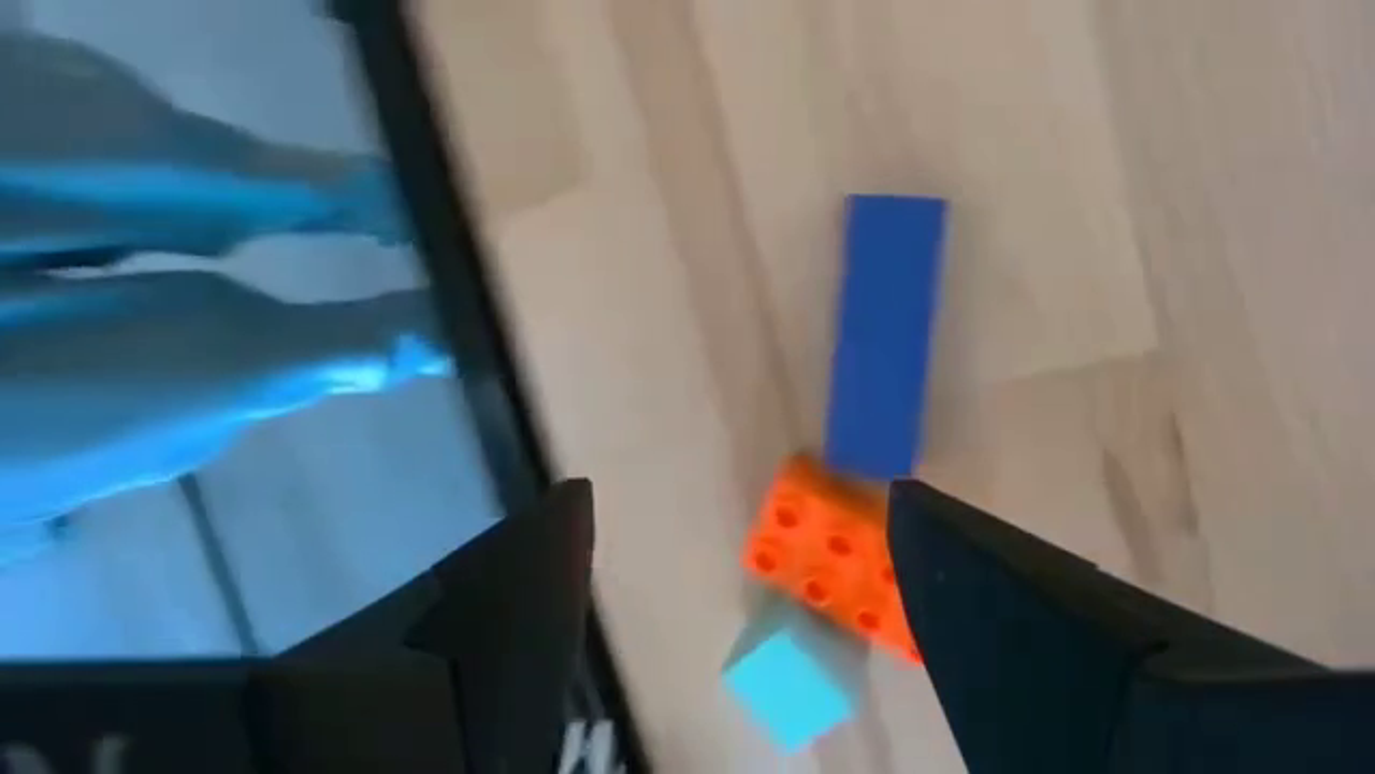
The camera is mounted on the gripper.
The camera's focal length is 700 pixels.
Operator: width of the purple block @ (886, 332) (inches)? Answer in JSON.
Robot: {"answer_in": 0.9}
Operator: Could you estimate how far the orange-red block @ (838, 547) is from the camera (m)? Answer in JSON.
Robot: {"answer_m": 0.182}
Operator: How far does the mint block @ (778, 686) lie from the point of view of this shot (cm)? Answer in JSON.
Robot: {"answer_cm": 18.9}
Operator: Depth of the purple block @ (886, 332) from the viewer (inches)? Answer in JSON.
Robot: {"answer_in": 6.9}
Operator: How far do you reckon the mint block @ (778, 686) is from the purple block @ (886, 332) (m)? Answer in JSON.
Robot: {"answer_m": 0.100}
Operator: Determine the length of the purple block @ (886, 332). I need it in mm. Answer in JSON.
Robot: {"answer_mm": 72}
